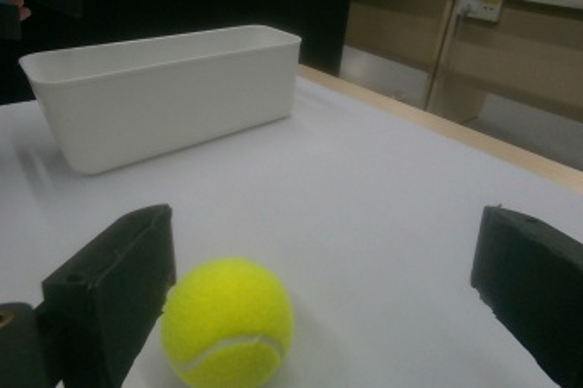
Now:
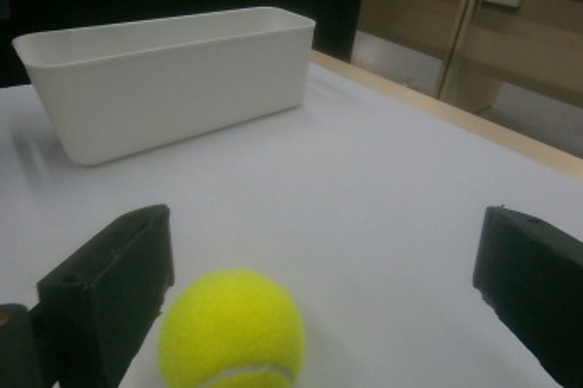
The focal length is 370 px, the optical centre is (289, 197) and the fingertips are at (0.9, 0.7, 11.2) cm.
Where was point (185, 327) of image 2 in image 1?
[186, 305]
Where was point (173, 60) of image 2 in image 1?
[170, 75]
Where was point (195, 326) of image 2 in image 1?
[195, 303]
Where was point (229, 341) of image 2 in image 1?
[225, 315]
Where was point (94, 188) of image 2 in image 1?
[95, 195]
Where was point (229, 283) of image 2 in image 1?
[224, 267]
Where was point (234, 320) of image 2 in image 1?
[229, 297]
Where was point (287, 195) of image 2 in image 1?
[279, 198]
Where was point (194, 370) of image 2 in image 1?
[194, 341]
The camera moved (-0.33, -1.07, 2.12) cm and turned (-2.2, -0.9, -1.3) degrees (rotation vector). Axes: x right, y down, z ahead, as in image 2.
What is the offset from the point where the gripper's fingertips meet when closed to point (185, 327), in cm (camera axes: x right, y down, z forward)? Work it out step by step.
In image 1: (186, 305)
Lens distortion: small
Corrected for the turn = (186, 305) rotated by (2.2, 0.9, 1.3) degrees = (191, 287)
Parallax in y = 287 − 327 = -40 px
Pixels from centre = 287 − 197 = 90 px
Depth = (focal length × move down − pixels from centre × move ahead) / parallax = (370 × (-1.07) − 90 × 2.12) / (-40) = (-395.9 − 190.8) / (-40) = -586.7 / (-40) = 14.7 cm
Right of the camera = (x − centre x) × depth / focal length = (185 − 289) × 14.7 / 370 = -4.1 cm
Down from the camera = (y − centre y) × depth / focal length = (327 − 197) × 14.7 / 370 = 5.2 cm
From the fingertips = (right, down, depth) − fingertips = (-4.1, 5.2, 14.7) − (0.9, 0.7, 11.2) = (-5.0, 4.5, 3.5) cm
Between the fingers? no
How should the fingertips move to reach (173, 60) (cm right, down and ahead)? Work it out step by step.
In image 1: (170, 75)
Lens distortion: small
Corrected for the turn = (170, 75) rotated by (2.2, 0.9, 1.3) degrees = (178, 57)
Parallax in x = 178 − 173 = 5 px, too small to triangulate
Depth ≈ 31.9 cm
Right of the camera ≈ -10.0 cm
Down from the camera ≈ -12.0 cm
From the fingertips = (right, down, depth) − fingertips = (-10.0, -12.0, 31.9) − (0.9, 0.7, 11.2) = (-10.9, -12.7, 20.7) cm
Between the fingers? no
